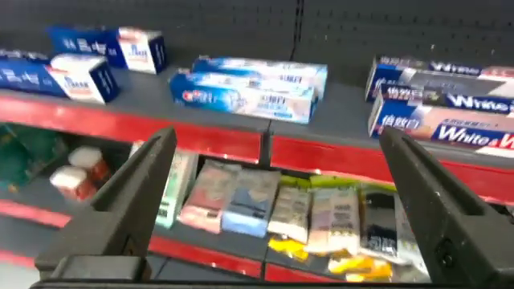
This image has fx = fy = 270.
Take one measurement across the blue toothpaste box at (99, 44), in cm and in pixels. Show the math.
Physical size: about 21.4 cm
Endpoints: (50, 37), (166, 54)
Size in the image = sqrt((166 - 50)^2 + (54 - 37)^2) = 117 px
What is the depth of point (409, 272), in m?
0.546
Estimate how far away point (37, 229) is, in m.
1.078
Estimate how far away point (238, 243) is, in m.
0.659
